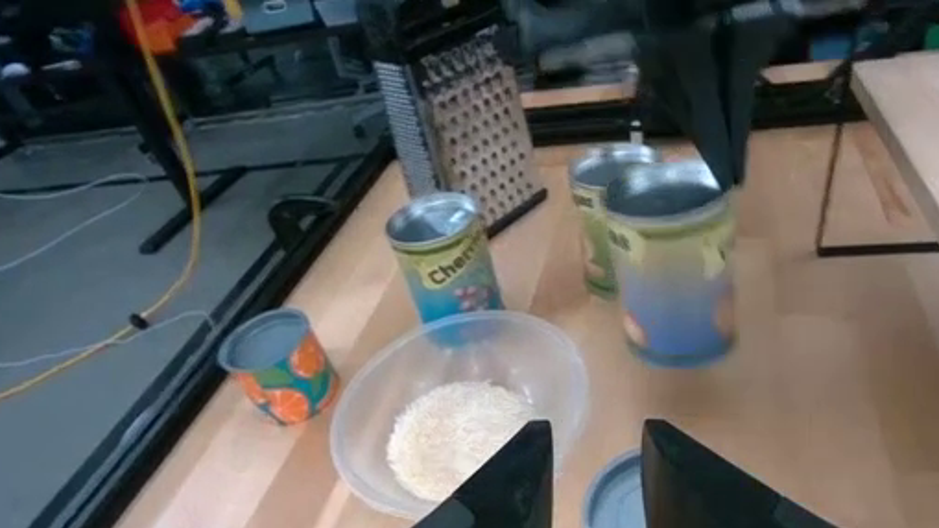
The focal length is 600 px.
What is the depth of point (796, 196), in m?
0.536
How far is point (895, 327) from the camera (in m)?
0.400
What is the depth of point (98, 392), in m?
2.034
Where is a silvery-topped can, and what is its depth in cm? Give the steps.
Location: (436, 228)
Edge pixels: (427, 197), (456, 313)
Span in the image = √((456 − 427)² + (313 − 197)²) = 120 px
Real span ≈ 8.8 cm
Depth = focal length × real span ÷ span in the image = 600 × 8.8 ÷ 120 = 44.0 cm
